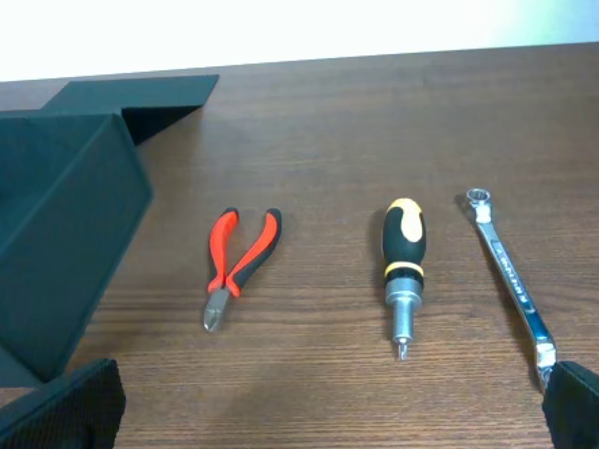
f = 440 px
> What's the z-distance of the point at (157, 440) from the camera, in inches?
9.3 inches
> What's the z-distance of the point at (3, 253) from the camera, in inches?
9.2 inches
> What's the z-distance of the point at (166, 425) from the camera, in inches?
9.5 inches
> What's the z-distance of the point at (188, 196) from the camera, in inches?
15.3 inches
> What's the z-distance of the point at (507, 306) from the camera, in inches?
10.6 inches
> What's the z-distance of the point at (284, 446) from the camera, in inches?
8.8 inches
